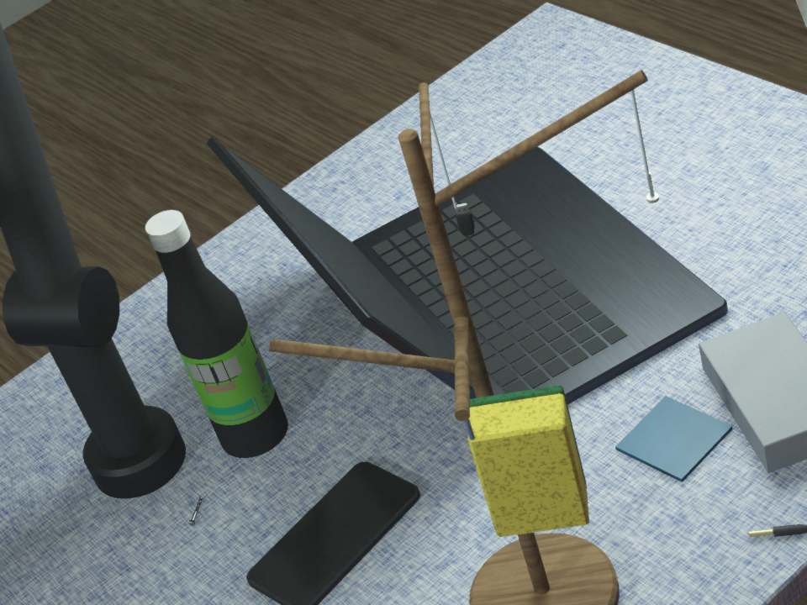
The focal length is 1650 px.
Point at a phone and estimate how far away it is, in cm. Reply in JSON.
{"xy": [333, 536], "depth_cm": 127.4}
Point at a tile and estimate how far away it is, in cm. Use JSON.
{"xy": [673, 438], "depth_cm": 127.0}
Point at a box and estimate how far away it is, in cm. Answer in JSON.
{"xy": [763, 386], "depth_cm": 125.1}
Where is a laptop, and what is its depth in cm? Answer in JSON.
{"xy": [519, 276], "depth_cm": 144.5}
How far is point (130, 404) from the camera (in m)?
1.337
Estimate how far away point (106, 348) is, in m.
1.302
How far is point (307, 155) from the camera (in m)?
3.124
